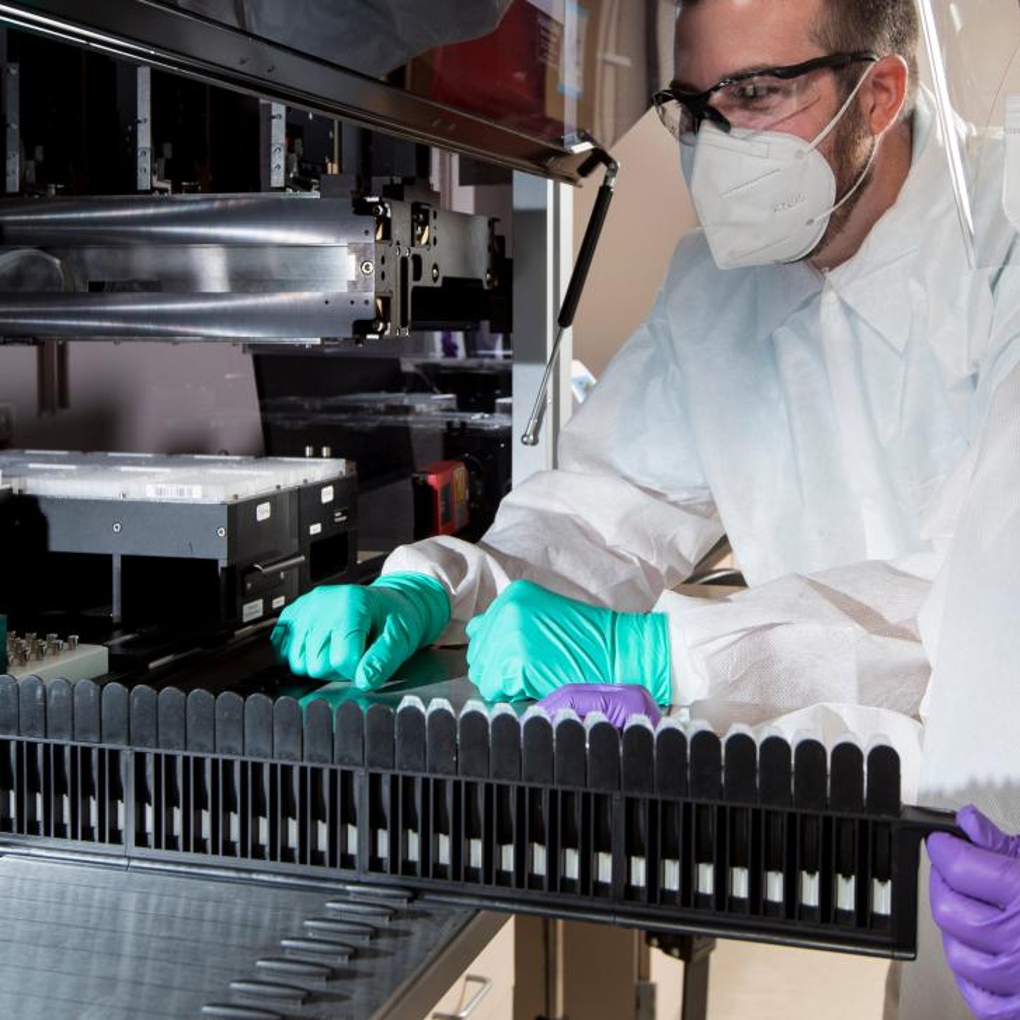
depth of the black-framed eyeglasses - 45.0 inches
d(the green glove on machine surface seen at (563,646), the black-framed eyeglasses seen at (752,94)) - 16.2 inches
